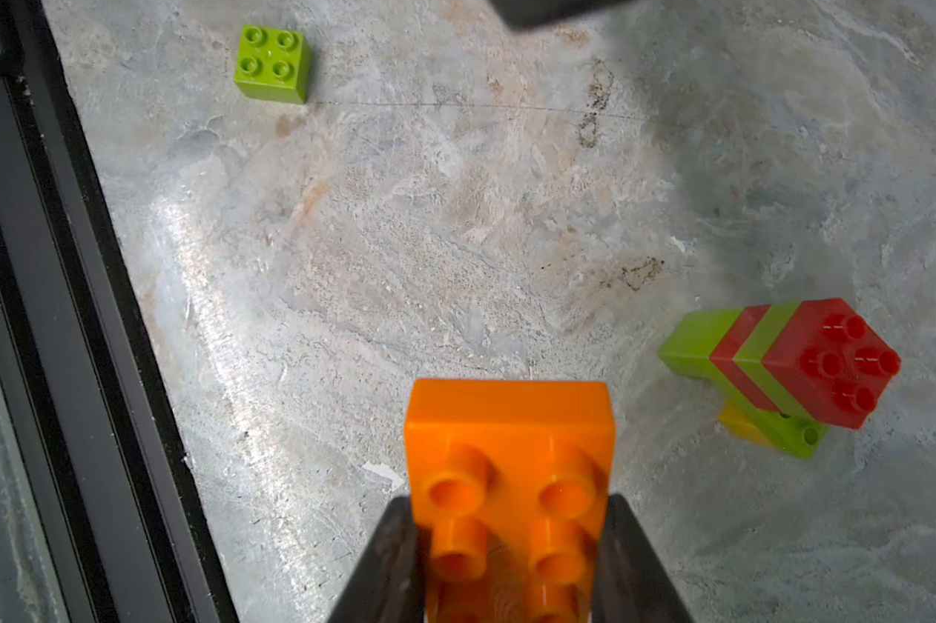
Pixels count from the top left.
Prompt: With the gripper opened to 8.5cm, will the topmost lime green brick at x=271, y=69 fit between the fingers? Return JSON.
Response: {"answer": true}

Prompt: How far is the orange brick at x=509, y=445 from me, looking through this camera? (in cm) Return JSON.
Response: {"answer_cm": 7.2}

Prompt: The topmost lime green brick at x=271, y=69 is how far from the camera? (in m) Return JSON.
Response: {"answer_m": 0.261}

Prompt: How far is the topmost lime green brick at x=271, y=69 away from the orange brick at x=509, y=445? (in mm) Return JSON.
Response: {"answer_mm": 250}

